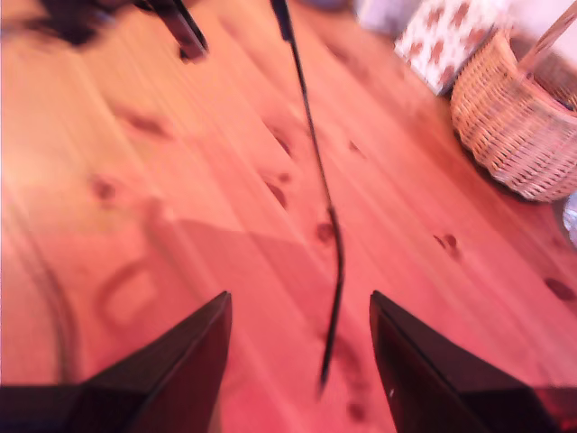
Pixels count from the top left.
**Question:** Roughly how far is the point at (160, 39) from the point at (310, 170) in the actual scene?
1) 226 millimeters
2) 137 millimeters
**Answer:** 1

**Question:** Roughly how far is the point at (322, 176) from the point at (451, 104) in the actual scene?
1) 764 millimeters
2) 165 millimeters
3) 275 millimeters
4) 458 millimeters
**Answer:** 3

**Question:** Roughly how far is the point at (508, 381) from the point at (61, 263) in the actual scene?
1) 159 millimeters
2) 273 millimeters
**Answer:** 2

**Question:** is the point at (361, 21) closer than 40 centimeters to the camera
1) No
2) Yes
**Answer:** 1

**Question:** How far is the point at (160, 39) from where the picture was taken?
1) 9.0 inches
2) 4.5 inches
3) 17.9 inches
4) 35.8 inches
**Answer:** 3

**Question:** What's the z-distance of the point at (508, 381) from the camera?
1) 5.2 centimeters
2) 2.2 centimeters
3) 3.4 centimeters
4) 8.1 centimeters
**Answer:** 4

